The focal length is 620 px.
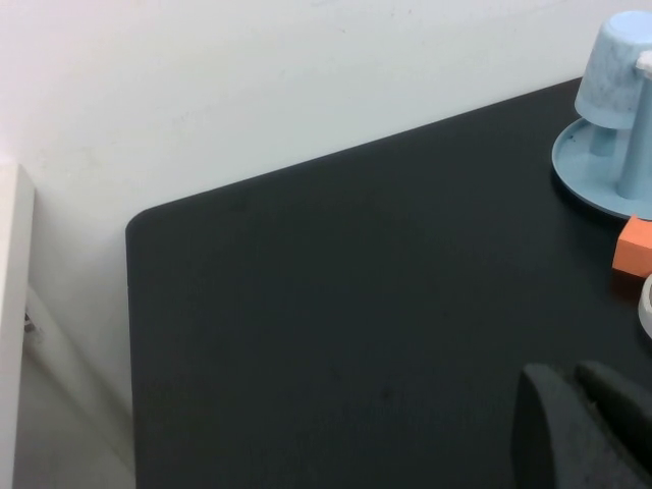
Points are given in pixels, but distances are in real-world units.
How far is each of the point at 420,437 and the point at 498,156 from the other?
0.335 meters

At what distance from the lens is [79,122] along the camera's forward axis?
600mm

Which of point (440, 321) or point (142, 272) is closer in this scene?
point (440, 321)

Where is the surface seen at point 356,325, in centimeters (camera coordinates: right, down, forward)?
(2.3, 6.2, 51.2)

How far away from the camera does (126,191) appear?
26.07 inches

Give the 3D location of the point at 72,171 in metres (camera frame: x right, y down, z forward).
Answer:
(-0.258, -0.080, 0.630)

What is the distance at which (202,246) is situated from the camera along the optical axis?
616mm

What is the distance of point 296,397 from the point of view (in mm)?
470

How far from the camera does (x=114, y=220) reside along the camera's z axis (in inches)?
26.82

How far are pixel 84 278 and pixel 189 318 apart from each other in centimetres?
23.6

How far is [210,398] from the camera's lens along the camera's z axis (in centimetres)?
48.2

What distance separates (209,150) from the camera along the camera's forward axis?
2.165 feet

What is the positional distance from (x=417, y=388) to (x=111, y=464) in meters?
0.568

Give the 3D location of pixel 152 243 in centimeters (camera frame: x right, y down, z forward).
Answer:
(-17.9, -0.7, 63.1)

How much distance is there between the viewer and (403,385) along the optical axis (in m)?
0.463

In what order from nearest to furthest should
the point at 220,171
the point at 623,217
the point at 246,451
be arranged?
the point at 246,451 → the point at 623,217 → the point at 220,171

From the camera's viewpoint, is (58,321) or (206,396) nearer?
(206,396)

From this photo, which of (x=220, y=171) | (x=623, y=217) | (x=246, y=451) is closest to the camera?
(x=246, y=451)

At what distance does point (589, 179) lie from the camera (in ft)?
1.948

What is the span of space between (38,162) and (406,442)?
0.444 m

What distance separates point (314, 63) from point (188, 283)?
256mm

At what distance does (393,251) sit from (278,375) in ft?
0.530
